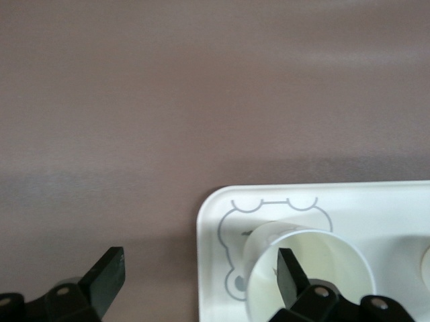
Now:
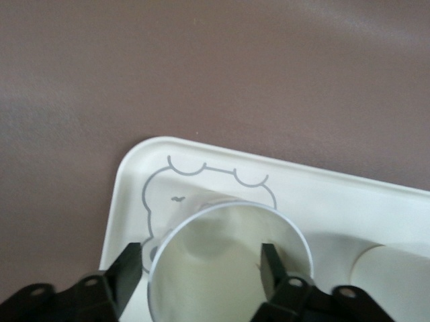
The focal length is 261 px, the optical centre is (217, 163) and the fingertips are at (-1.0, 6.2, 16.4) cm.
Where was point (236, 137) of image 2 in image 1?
[282, 172]
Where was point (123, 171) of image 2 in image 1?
[201, 221]
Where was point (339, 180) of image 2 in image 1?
[383, 187]
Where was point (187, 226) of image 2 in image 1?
[265, 256]
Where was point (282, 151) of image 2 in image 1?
[324, 174]
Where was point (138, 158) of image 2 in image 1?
[209, 208]
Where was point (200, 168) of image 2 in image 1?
[259, 204]
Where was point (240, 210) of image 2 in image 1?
[301, 236]
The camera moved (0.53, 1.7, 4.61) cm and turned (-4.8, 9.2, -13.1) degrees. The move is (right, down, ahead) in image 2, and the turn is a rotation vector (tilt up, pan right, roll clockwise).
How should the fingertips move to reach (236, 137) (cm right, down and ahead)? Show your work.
Same point in image 1: (282, 172)
Lens distortion: small
Without the rotation = (282, 172) rotated by (4.8, -9.2, 13.1) degrees = (238, 160)
Parallax in y = 160 − 137 = 23 px
Pixels from centre = 160 − 163 = -3 px
Depth = (focal length × move down − pixels from centre × move ahead) ÷ parallax = (261 × 1.7 − (-3) × 4.61) ÷ 23 = (443.7 − (-13.83)) ÷ 23 = 457.53 ÷ 23 = 19.9 cm
Right of the camera = (x − centre x) × depth ÷ focal length = (236 − 217) × 19.9 ÷ 261 = 1.4 cm
Down from the camera = (y − centre y) × depth ÷ focal length = (137 − 163) × 19.9 ÷ 261 = -2.0 cm
From the fingertips = (right, down, depth) − fingertips = (1.4, -2.0, 19.9) − (-1.0, 6.2, 16.4) = (2.4, -8.2, 3.5) cm
Is that point where the fingertips would close? no
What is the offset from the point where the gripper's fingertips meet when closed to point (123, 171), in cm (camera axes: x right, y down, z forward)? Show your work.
Same point in image 1: (201, 221)
Lens distortion: small
Without the rotation = (201, 221) rotated by (4.8, -9.2, 13.1) degrees = (148, 190)
Parallax in x = 148 − 123 = 25 px
Pixels from centre = 148 − 217 = -69 px
Depth = (focal length × move right − pixels from centre × move ahead) ÷ parallax = (261 × 0.53 − (-69) × 4.61) ÷ 25 = (138.33 − (-318.09)) ÷ 25 = 456.42 ÷ 25 = 18.3 cm
Right of the camera = (x − centre x) × depth ÷ focal length = (123 − 217) × 18.3 ÷ 261 = -6.6 cm
Down from the camera = (y − centre y) × depth ÷ focal length = (171 − 163) × 18.3 ÷ 261 = 0.6 cm
From the fingertips = (right, down, depth) − fingertips = (-6.6, 0.6, 18.3) − (-1.0, 6.2, 16.4) = (-5.6, -5.6, 1.9) cm
Is that point where the fingertips would close? no
